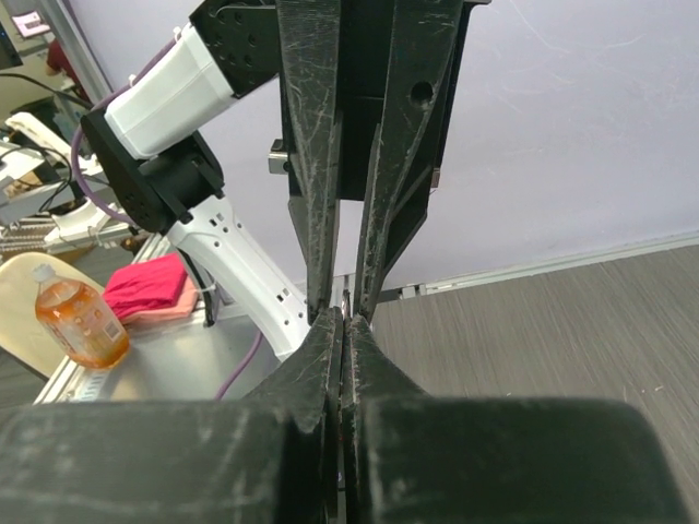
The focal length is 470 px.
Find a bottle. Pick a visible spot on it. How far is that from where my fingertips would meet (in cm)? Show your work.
Where the fingertips would meet: pixel (343, 325), depth ≈ 14.9 cm
Bottle: pixel (76, 317), depth ≈ 74.7 cm
Forward = object depth - fingertip depth = 74.7 - 14.9 = 59.8 cm
Right of the fingertips ≈ -43.6 cm
Down from the fingertips ≈ 6.1 cm
Straight-line distance = √(forward² + right² + down²) = √(59.8² + (-43.6)² + 6.1²) = 74.3 cm
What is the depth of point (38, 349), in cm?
129.4
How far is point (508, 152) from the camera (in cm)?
72.5
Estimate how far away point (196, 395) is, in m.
0.715
